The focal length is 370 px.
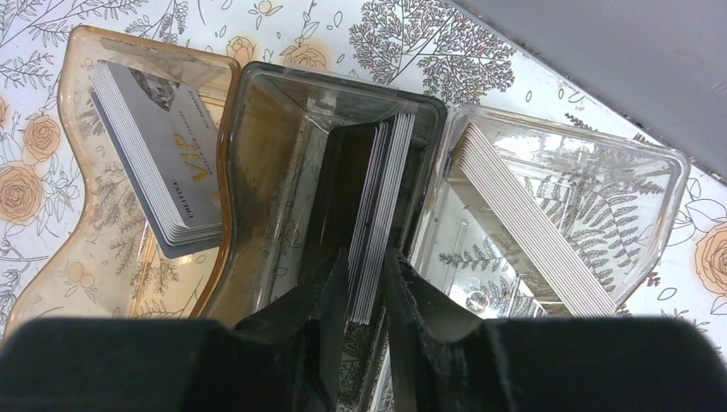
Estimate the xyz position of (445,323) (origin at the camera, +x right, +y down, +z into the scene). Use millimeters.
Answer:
(16, 23, 74)

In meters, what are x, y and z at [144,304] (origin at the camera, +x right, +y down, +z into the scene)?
(-0.134, 0.057, 0.222)

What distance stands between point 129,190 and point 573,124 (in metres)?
0.253

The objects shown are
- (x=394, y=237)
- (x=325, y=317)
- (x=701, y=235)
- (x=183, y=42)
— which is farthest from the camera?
(x=183, y=42)

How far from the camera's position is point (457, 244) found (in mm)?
194

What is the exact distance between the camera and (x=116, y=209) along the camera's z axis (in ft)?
0.735

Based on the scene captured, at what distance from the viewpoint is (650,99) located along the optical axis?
0.586 feet

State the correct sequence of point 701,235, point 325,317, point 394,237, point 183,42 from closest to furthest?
point 325,317 < point 394,237 < point 701,235 < point 183,42

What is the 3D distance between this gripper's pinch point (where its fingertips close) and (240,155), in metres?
0.065

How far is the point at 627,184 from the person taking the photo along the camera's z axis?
0.594 ft

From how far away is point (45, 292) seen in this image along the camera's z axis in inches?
9.16

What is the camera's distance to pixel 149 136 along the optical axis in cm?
16.4

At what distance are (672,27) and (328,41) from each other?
0.526 ft

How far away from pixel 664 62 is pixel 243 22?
0.713 feet

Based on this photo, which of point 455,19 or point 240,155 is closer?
point 240,155

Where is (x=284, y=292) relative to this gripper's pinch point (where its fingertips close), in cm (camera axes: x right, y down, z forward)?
(-4.6, 2.8, 5.9)

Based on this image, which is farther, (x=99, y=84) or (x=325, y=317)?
(x=99, y=84)

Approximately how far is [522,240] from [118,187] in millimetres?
228

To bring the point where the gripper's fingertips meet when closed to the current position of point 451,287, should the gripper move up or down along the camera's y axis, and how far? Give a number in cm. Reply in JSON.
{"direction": "down", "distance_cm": 2.2}

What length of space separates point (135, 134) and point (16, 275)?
16.4 centimetres

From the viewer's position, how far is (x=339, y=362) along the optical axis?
0.114m

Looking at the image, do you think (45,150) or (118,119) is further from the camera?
(45,150)

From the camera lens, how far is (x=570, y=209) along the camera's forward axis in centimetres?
18.5

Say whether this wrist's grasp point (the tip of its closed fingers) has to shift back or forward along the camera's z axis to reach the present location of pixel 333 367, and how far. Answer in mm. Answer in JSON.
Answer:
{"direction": "back", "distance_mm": 49}

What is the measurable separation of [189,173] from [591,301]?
17.5 centimetres

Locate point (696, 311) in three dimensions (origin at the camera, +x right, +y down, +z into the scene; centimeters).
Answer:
(15.9, 4.9, 17.7)

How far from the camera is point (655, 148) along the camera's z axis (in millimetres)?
179
